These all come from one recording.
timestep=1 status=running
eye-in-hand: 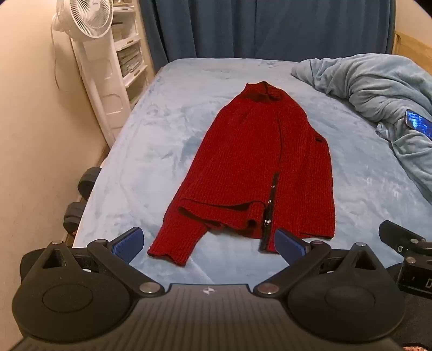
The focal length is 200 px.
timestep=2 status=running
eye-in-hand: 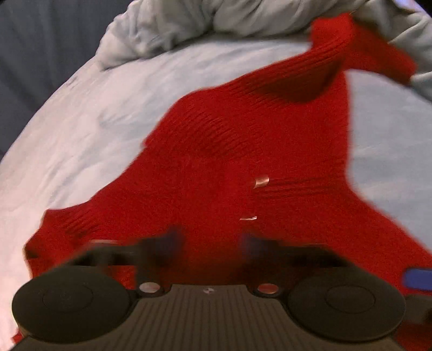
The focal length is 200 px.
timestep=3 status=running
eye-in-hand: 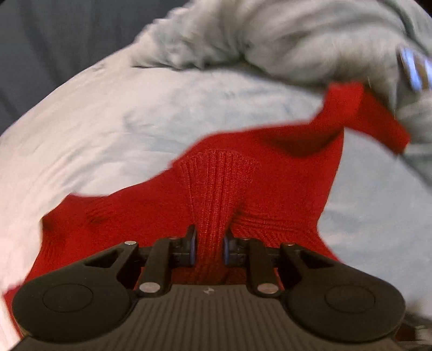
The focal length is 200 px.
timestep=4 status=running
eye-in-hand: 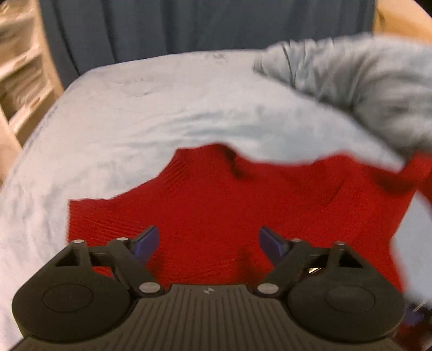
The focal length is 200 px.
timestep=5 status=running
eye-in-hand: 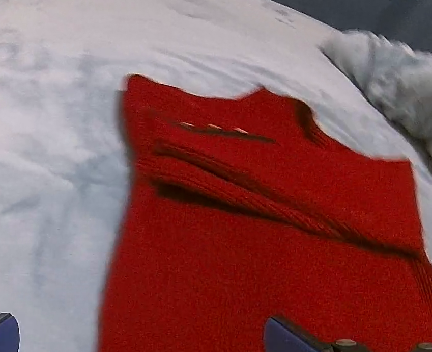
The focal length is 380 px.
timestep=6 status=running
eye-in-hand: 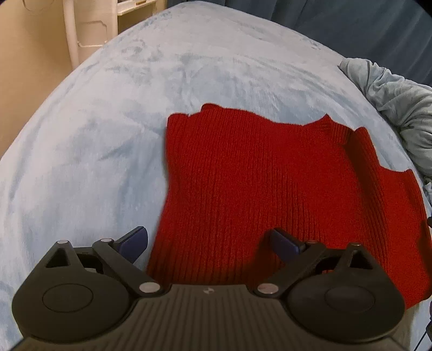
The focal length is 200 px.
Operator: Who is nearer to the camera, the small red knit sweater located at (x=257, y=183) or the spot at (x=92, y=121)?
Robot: The small red knit sweater located at (x=257, y=183)
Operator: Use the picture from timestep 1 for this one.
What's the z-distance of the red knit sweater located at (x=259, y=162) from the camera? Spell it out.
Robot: Four hundred two millimetres
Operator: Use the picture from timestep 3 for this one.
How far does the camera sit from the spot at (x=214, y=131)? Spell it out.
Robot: Three hundred fifty-five millimetres
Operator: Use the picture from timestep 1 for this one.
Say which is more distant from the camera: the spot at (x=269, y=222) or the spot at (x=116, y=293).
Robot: The spot at (x=269, y=222)
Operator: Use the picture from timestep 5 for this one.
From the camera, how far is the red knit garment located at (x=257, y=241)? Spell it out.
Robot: Three hundred seventy-five millimetres
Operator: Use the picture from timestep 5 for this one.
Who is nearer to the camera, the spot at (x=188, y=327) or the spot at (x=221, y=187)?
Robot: The spot at (x=188, y=327)
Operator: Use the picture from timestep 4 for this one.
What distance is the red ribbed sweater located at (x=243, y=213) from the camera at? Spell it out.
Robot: Two hundred fifty-three millimetres
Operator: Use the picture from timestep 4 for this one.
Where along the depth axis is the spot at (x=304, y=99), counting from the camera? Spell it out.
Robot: Five hundred forty-one millimetres
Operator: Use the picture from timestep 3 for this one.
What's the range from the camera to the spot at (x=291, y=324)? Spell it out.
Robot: Forty-two millimetres
